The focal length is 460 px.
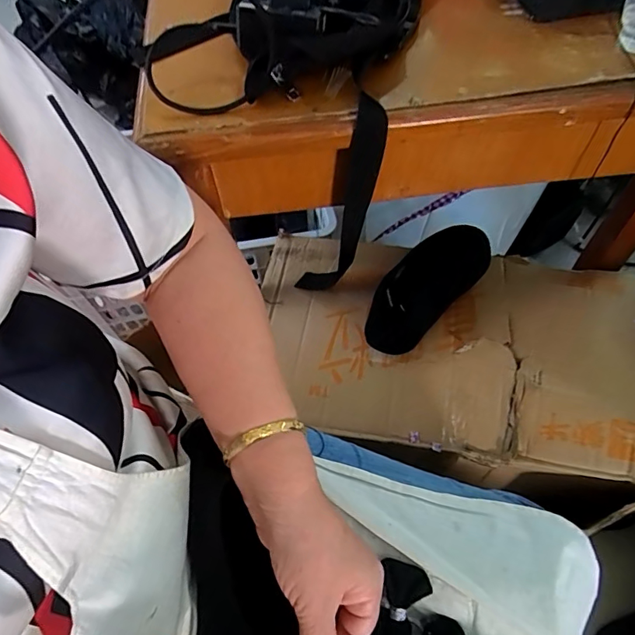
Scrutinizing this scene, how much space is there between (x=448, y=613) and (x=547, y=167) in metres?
0.453

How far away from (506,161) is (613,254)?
0.290m

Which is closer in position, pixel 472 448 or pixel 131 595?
pixel 131 595

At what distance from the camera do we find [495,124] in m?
0.452

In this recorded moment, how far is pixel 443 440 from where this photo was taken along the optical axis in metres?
0.565

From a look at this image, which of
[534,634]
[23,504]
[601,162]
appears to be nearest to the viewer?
[23,504]

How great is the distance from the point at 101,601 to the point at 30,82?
0.252 meters

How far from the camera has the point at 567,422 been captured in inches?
21.97

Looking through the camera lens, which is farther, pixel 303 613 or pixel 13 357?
pixel 303 613

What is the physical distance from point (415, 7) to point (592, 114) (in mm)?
206

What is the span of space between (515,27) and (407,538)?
1.672 ft

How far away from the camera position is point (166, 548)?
0.911 ft

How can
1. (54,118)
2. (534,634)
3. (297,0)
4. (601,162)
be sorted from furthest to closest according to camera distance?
1. (601,162)
2. (297,0)
3. (534,634)
4. (54,118)

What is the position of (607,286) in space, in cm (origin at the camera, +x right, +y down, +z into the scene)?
(40.9, -3.9, 66.3)

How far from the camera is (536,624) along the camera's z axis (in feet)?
1.059

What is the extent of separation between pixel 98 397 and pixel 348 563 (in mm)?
179

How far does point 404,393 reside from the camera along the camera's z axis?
0.586 m

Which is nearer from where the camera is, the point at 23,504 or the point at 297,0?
the point at 23,504

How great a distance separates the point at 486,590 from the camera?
33.2 centimetres

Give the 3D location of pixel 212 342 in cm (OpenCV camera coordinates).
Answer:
(-6.9, 1.9, 30.4)

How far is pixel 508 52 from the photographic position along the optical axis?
19.07 inches

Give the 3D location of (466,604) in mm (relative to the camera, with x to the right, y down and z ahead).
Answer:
(116, 225, 342)

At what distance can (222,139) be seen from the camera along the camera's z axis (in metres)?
0.432
